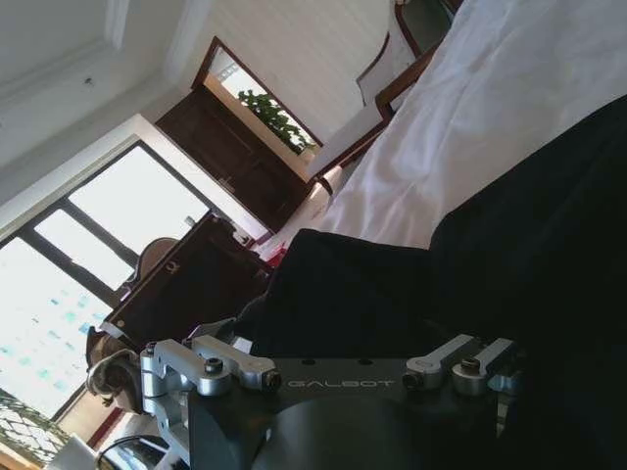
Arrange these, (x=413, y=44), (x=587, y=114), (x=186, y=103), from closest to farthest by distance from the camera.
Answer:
(x=587, y=114), (x=413, y=44), (x=186, y=103)

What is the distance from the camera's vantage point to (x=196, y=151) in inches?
189.81

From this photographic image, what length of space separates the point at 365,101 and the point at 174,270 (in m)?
2.41

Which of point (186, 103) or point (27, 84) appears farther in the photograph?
point (186, 103)

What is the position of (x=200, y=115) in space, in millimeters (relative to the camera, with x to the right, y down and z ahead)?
(-1408, -1594, 4948)

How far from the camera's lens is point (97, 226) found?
15.692ft

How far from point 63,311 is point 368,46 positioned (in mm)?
4346

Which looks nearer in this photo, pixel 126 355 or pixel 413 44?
pixel 413 44

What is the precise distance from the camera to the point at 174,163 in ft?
16.35

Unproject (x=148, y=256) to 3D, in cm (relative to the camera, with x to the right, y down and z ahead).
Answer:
(-179.3, 20.0, 426.7)

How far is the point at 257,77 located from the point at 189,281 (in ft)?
8.47

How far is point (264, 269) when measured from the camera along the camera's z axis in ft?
11.52

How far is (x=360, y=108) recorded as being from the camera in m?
4.03

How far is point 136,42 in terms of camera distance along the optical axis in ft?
12.45

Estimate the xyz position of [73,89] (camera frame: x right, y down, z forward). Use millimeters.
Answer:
(-2204, -1394, 3563)

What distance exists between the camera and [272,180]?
5.24 m

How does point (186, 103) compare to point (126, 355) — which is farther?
point (186, 103)

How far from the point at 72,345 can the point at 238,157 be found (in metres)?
2.98

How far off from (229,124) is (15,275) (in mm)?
3065

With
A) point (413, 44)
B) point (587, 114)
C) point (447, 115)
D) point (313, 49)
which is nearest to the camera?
point (587, 114)

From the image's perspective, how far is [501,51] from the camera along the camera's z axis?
1.441 feet

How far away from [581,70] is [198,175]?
16.265 ft

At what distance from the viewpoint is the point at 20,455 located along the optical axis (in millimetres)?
3399
